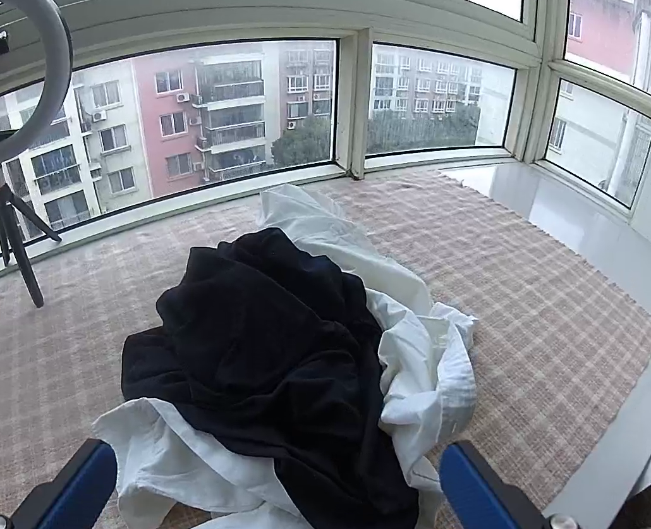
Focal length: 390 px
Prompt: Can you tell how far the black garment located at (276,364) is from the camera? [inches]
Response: I'd say 11.5 inches.

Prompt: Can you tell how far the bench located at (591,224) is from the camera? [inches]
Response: I'd say 32.6 inches.

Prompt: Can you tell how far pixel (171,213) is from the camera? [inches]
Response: I'd say 26.3 inches.

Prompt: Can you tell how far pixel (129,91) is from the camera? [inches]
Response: I'd say 21.6 inches.

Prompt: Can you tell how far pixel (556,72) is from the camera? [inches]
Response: I'd say 38.6 inches.

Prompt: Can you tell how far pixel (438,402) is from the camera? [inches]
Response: I'd say 8.5 inches.

